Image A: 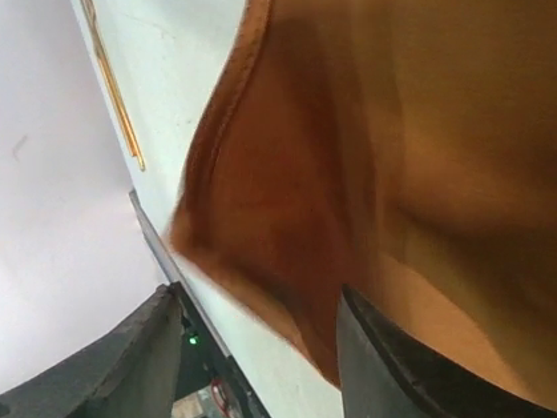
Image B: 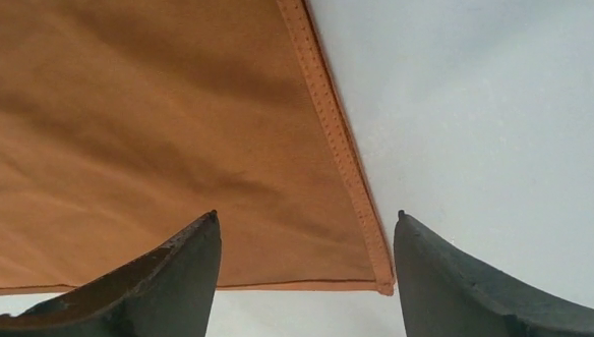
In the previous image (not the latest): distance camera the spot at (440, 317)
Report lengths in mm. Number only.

132

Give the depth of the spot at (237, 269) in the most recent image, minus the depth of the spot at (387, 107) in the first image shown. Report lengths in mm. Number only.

137

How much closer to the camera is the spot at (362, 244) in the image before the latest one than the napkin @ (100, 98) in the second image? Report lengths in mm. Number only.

33

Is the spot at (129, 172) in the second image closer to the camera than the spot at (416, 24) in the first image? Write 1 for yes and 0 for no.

0

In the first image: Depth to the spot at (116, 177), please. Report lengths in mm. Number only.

815

